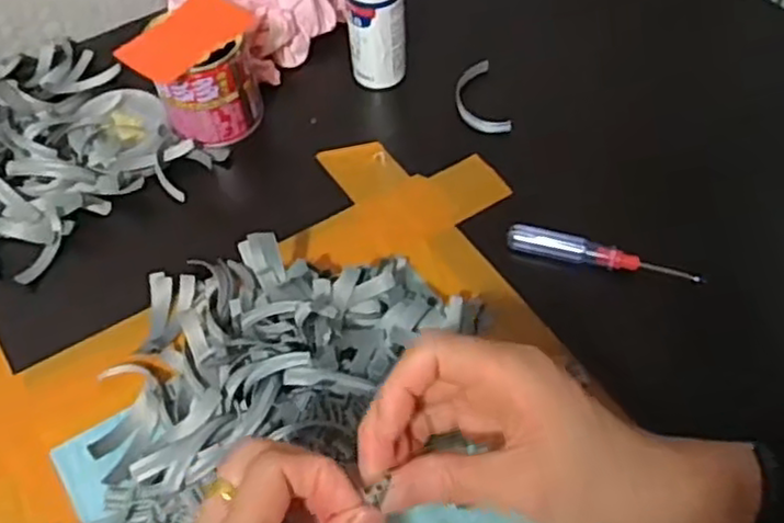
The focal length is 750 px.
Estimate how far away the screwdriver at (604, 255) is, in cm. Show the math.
Edges: (506, 235), (702, 280)
Real size parallel to the image plane ≈ 12.6 cm
Apparent size = sqrt((702 - 506)^2 + (280 - 235)^2) = 201 px
Distance from the camera = focal length * real size / apparent size = 750 * 12.6 / 201 = 47.0 cm
